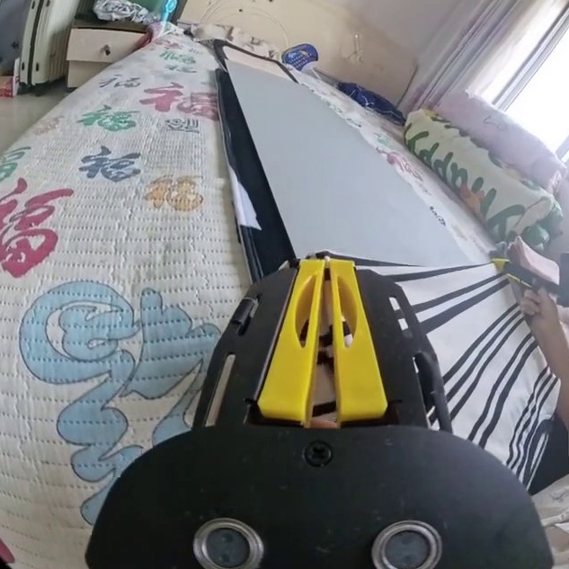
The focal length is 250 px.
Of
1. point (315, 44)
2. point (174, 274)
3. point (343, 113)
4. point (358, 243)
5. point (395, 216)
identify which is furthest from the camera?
point (315, 44)

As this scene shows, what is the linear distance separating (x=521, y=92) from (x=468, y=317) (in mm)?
2938

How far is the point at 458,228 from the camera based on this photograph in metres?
0.836

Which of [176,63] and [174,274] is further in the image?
[176,63]

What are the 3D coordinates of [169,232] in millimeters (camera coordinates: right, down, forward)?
(-157, -66, 321)

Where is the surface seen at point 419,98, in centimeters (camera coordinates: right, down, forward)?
(143.2, -205.5, 202.8)

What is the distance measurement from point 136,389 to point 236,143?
0.497 m

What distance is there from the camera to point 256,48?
4.891ft

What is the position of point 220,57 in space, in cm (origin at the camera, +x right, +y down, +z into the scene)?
(-44.8, -131.9, 110.6)

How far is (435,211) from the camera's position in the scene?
32.12 inches

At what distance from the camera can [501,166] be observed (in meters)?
1.018

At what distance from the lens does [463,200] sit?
49.69 inches

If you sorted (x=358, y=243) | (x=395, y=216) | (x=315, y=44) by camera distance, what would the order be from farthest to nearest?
(x=315, y=44)
(x=395, y=216)
(x=358, y=243)

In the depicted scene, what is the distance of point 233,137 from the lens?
1.671 ft

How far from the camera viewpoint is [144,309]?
262 millimetres

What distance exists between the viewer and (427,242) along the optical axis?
1.909 ft

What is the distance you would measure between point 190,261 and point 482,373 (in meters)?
0.529

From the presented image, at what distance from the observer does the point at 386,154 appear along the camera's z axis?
102.4 centimetres

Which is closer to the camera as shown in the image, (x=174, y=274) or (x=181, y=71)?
(x=174, y=274)

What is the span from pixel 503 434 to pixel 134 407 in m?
0.553

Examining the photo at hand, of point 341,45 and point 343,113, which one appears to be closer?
point 343,113

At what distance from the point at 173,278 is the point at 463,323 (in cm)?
52.3

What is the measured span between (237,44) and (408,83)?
2212 mm
